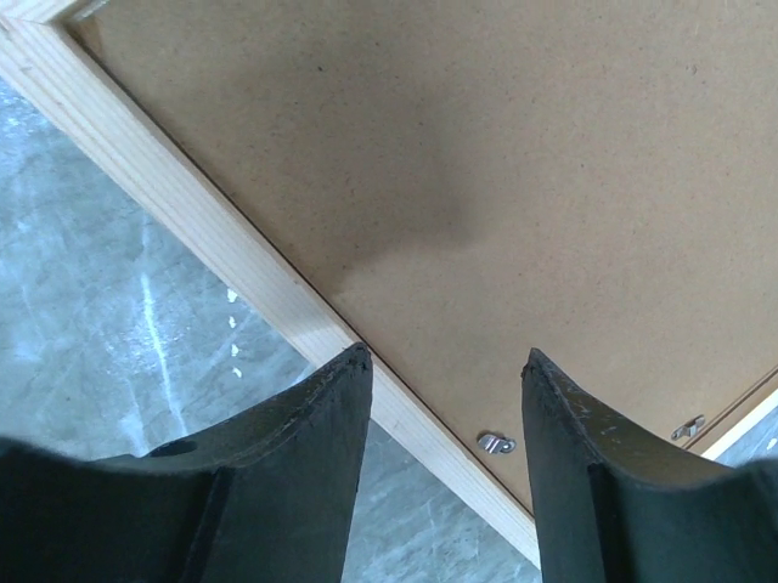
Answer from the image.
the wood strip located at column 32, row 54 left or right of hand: left
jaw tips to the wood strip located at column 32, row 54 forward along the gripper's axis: 2.5 cm
